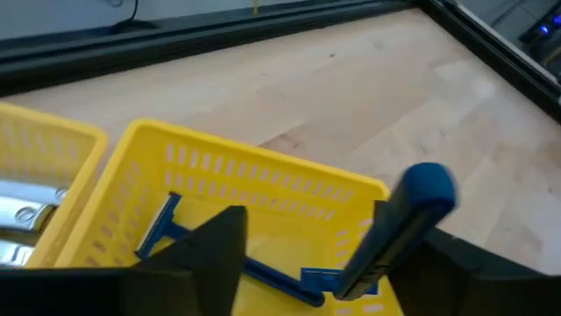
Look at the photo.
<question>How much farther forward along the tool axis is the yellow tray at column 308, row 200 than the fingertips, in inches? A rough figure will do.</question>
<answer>Along the gripper's pointing direction, the yellow tray at column 308, row 200 lies ahead of the fingertips by 3 inches.</answer>
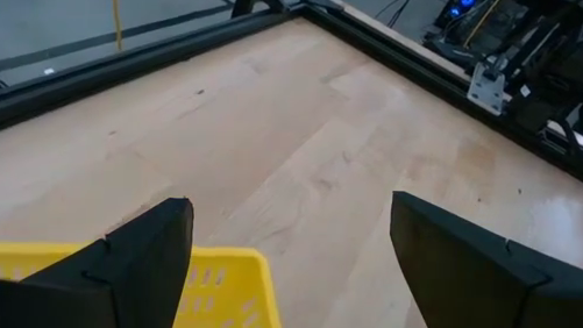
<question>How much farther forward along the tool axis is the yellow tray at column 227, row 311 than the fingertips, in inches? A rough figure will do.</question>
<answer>Along the gripper's pointing direction, the yellow tray at column 227, row 311 lies ahead of the fingertips by 2 inches.</answer>
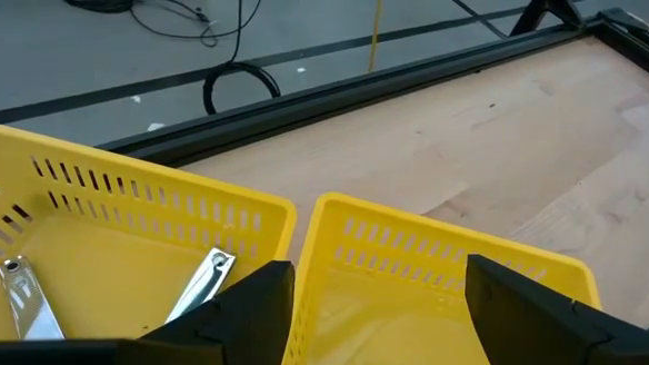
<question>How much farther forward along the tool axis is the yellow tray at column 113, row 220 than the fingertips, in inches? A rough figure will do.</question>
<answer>Along the gripper's pointing direction, the yellow tray at column 113, row 220 lies ahead of the fingertips by 3 inches.</answer>
